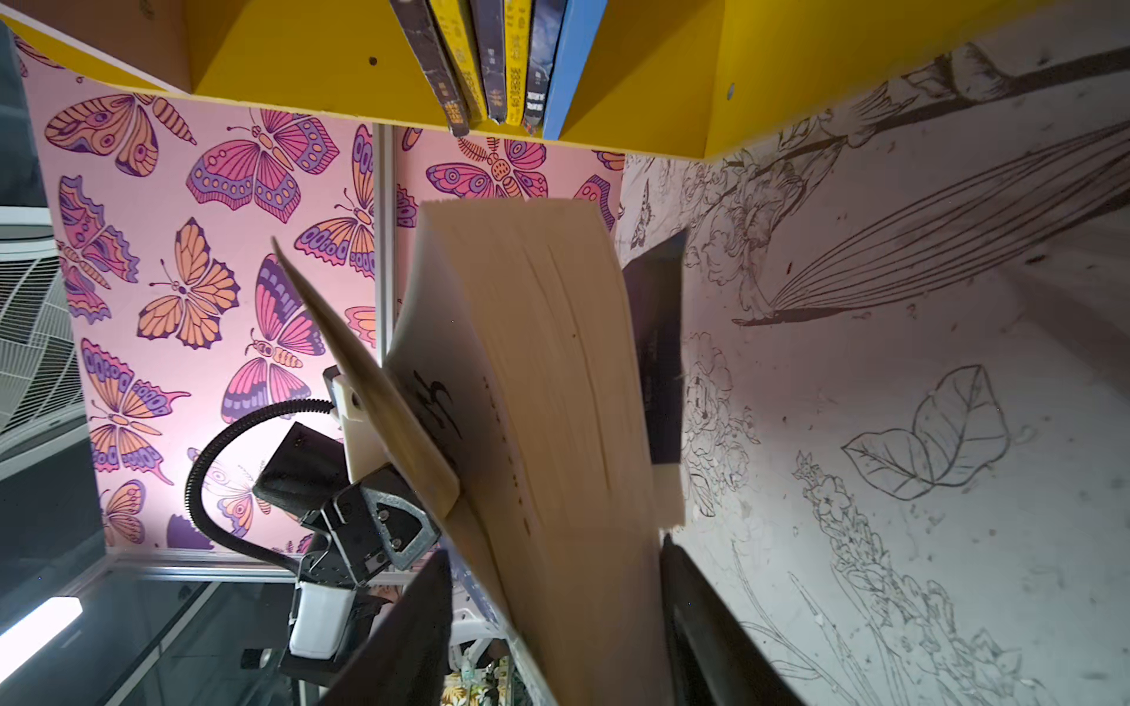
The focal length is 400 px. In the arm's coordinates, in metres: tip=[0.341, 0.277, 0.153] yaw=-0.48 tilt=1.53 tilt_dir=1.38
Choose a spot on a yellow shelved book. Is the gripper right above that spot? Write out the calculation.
Yellow shelved book: pixel (457, 25)
Going straight down, the gripper lands at: (1065, 594)
Offset right in the image: about 0.071 m (measured in the arm's xy plane; from this camera angle, the point appears left of the landing spot)
Offset up in the image: about 0.170 m
Image right, in the arm's axes = (cos(yaw), sin(yaw)) = (cos(-0.48), sin(-0.48)) = (0.887, -0.462)
Image up, in the arm's axes = (-sin(yaw), cos(yaw)) = (0.462, 0.887)
Move = offset right * image right + offset up * image up = 0.071 * (0.887, -0.462) + 0.170 * (0.462, 0.887) = (0.142, 0.118) m
Goal = tip + move = (0.341, 0.277) + (0.142, 0.118) = (0.483, 0.395) m
Distance to move = sqrt(0.142^2 + 0.118^2) = 0.185 m
Lined up (within 0.02 m)? 0.185 >= 0.02, so no
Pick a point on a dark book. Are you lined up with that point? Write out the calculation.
Dark book: pixel (433, 55)
Going straight down, the gripper lands at: (1065, 594)
Offset right in the image: about 0.057 m (measured in the arm's xy plane; from this camera angle, the point appears left of the landing spot)
Offset up in the image: about 0.187 m
Image right, in the arm's axes = (cos(yaw), sin(yaw)) = (cos(-0.48), sin(-0.48)) = (0.887, -0.462)
Image up, in the arm's axes = (-sin(yaw), cos(yaw)) = (0.462, 0.887)
Move = offset right * image right + offset up * image up = 0.057 * (0.887, -0.462) + 0.187 * (0.462, 0.887) = (0.137, 0.140) m
Goal = tip + move = (0.341, 0.277) + (0.137, 0.140) = (0.478, 0.417) m
Distance to move = sqrt(0.137^2 + 0.140^2) = 0.196 m
Lined up (within 0.02 m)? 0.196 >= 0.02, so no
